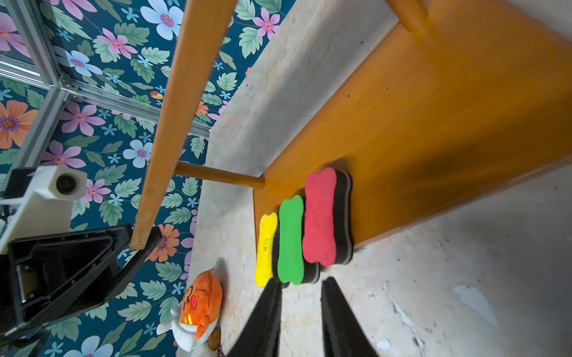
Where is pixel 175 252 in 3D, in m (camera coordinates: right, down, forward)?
(-0.389, 0.241, 0.652)

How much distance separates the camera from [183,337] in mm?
299

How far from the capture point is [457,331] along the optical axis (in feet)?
0.345

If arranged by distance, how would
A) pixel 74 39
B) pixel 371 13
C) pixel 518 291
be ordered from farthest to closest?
pixel 74 39, pixel 371 13, pixel 518 291

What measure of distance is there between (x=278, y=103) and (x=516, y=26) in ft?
0.866

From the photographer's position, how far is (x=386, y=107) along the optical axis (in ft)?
0.512

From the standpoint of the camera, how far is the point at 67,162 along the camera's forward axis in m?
0.554

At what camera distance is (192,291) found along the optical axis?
12.80 inches

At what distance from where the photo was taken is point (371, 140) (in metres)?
0.161

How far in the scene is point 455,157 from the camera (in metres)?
0.114

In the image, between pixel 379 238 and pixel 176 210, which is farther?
pixel 176 210

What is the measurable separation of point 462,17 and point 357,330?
0.175 m

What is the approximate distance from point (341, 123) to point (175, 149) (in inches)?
5.73

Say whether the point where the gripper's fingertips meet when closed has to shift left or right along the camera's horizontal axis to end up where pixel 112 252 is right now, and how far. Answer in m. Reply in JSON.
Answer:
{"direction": "left", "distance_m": 0.157}

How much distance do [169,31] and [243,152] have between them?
31.7cm

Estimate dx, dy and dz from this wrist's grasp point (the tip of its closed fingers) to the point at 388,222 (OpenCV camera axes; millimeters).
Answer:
(63, -20, 40)

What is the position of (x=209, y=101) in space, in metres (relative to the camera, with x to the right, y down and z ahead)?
(-0.278, -0.221, 0.653)

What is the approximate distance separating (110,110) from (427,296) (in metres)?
0.888

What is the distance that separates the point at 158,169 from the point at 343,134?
14.7 cm

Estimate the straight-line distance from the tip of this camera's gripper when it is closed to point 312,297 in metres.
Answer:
0.110

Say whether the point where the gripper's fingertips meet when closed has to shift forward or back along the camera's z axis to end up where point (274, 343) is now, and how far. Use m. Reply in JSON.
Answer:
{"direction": "back", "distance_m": 0.020}

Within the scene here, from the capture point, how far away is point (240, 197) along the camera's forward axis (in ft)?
1.228

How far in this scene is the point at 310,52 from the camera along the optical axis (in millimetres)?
275

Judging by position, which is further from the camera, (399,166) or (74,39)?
(74,39)

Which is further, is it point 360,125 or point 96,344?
point 96,344

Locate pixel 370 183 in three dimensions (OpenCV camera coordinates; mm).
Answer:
(58, 7, 153)

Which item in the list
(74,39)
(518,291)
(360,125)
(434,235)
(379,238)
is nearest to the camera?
(518,291)
